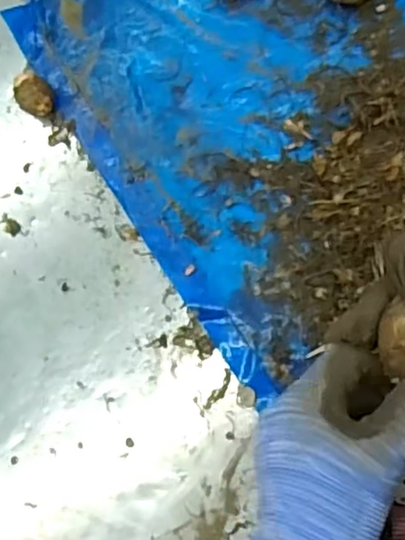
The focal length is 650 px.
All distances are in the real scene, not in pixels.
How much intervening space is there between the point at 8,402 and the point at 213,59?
365 mm

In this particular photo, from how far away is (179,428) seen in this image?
56.6cm

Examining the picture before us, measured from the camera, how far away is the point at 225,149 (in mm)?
583

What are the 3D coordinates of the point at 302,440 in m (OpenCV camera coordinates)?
(0.053, 0.090, 0.347)

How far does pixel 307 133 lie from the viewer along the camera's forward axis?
0.57 meters

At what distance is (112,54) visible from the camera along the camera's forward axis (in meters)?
0.61

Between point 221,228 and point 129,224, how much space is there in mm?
84

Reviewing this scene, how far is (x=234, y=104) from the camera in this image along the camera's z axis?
58.4 cm

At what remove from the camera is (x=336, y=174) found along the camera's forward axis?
0.56m

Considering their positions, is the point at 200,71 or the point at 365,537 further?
the point at 200,71

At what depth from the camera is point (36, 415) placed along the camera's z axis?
23.14 inches

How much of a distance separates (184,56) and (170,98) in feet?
0.14

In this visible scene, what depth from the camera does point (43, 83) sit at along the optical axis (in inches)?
23.16

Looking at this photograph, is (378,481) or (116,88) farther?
(116,88)

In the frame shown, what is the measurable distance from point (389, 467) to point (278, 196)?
0.29 meters

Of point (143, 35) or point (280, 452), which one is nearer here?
point (280, 452)

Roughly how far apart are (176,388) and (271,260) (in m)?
0.14

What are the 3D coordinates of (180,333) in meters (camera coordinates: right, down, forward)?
(-0.019, 0.056, 0.573)

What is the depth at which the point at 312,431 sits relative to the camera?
1.135 ft

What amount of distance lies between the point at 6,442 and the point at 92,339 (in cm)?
12.1

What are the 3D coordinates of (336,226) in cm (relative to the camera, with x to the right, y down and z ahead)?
(11.5, -3.7, 55.6)
